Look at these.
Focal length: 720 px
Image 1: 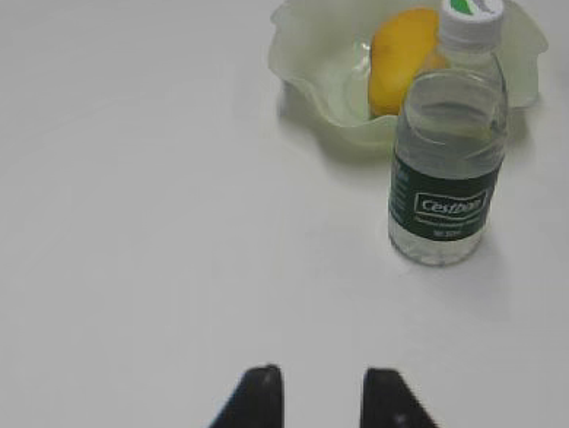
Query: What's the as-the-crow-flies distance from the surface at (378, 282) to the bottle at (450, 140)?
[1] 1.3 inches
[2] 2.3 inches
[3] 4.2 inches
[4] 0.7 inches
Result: 3
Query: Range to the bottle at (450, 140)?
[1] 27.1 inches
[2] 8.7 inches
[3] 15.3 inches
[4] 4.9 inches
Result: 3
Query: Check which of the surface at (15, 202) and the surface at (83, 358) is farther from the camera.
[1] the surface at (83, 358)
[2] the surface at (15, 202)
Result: 2
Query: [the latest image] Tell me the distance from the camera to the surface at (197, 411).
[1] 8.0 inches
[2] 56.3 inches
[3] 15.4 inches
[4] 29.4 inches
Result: 3
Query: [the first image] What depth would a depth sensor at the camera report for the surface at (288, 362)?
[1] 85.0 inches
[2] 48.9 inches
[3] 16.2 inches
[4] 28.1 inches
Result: 3
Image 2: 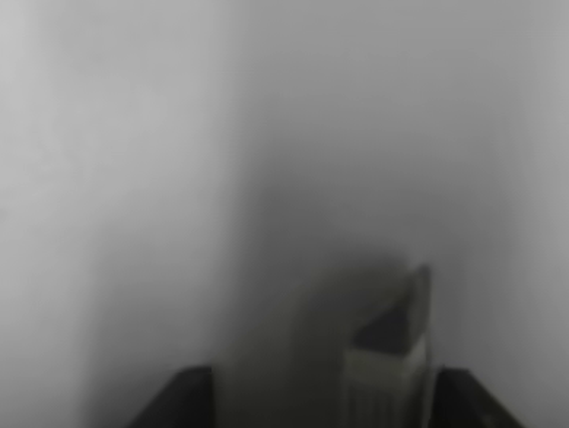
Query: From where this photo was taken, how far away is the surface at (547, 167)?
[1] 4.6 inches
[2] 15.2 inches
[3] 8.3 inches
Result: 1
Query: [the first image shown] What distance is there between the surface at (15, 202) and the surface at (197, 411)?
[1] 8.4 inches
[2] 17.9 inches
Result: 1
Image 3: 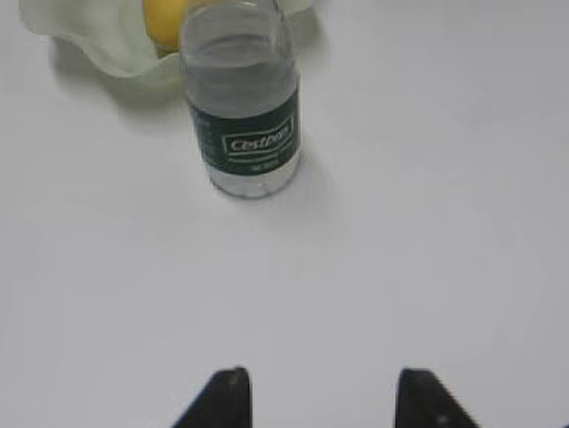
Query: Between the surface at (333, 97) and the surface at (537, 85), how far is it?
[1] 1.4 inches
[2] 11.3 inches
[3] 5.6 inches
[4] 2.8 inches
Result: 3
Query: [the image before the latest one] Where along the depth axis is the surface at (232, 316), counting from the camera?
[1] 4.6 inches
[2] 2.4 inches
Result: 1
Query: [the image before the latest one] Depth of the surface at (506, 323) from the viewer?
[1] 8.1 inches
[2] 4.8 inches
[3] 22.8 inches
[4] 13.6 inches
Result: 2
